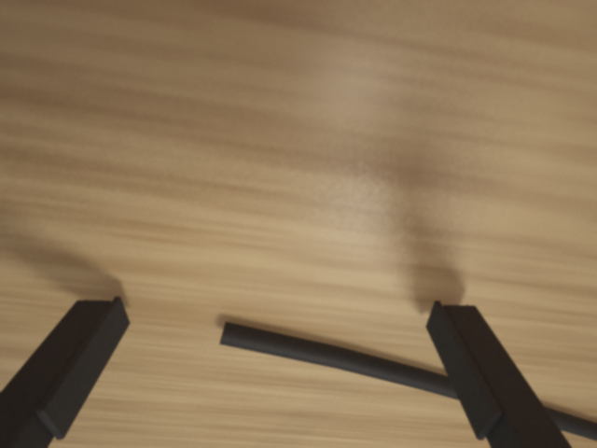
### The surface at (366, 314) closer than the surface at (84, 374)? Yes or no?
No

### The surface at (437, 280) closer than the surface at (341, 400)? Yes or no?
Yes

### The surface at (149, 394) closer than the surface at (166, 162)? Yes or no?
No

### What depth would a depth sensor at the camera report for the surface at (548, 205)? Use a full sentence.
As far as I can tell, the surface at (548, 205) is 7.7 centimeters from the camera.

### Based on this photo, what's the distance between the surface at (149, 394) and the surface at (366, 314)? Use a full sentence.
From the surface at (149, 394) to the surface at (366, 314) it is 9.1 centimeters.

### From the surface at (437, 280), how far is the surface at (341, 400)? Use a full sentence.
In the real scene, the surface at (437, 280) and the surface at (341, 400) are separated by 6.7 centimeters, point to point.

